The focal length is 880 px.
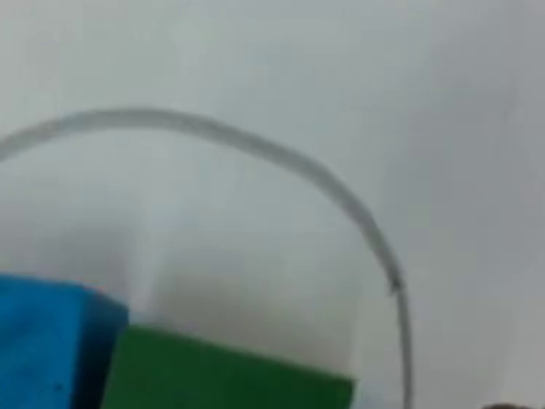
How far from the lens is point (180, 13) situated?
235mm

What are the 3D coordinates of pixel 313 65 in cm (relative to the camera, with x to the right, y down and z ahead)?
(1.1, -3.6, 23.2)

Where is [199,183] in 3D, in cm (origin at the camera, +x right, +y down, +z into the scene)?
(-1.9, -0.6, 22.8)

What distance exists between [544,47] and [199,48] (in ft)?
0.285

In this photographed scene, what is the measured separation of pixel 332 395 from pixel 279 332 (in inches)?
2.05

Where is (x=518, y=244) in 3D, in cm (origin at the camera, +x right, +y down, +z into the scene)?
(6.0, 1.0, 22.4)

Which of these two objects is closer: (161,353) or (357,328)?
(161,353)

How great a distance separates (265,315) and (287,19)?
0.253 feet

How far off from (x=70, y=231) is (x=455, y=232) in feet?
0.322

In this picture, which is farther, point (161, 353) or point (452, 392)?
point (452, 392)

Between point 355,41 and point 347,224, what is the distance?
47 millimetres

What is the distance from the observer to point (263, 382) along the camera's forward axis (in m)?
0.172

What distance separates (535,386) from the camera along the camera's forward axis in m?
0.219

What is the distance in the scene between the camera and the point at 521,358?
22.0cm

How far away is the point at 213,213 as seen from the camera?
0.745 ft

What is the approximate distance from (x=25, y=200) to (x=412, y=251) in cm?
10.1

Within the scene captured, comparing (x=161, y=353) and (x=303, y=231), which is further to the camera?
(x=303, y=231)

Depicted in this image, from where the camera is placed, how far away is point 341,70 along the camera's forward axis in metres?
0.231

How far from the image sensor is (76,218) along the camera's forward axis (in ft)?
0.749

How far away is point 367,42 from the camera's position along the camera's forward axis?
232mm

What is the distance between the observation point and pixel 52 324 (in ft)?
0.569
